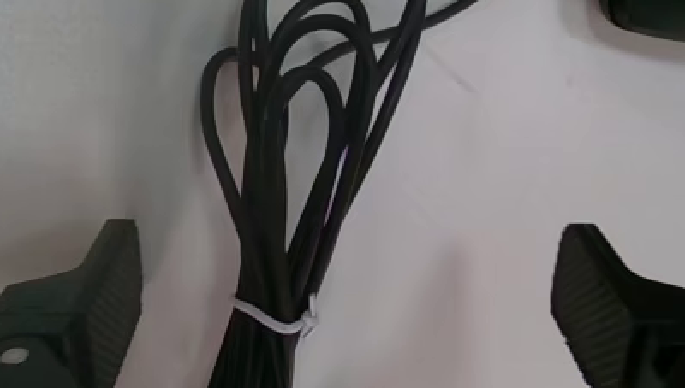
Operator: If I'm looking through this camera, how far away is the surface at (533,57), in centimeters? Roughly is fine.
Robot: From the viewpoint of this photo, the surface at (533,57) is 20 centimeters away.
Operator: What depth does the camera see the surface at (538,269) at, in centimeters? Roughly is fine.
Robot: The z-distance from the camera to the surface at (538,269) is 21 centimeters.
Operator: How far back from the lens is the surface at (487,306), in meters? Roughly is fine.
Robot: The surface at (487,306) sits 0.20 meters from the camera.
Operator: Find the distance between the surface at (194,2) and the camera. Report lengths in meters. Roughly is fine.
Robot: The surface at (194,2) sits 0.17 meters from the camera.
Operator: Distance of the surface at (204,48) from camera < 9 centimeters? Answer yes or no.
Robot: No
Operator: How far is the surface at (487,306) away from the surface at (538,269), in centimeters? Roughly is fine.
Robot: Measured point to point, the surface at (487,306) and the surface at (538,269) are 2 centimeters apart.
